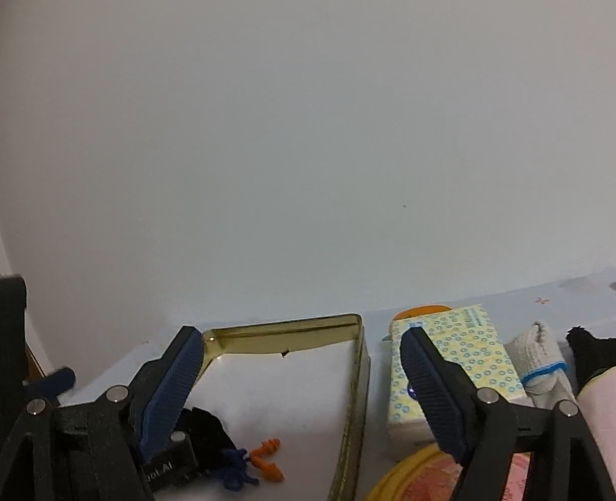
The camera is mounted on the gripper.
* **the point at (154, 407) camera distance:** 6.8cm.
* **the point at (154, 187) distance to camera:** 46.0cm.
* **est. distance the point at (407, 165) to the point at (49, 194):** 74.9cm.
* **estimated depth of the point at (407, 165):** 36.5cm.
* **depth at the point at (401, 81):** 32.9cm.
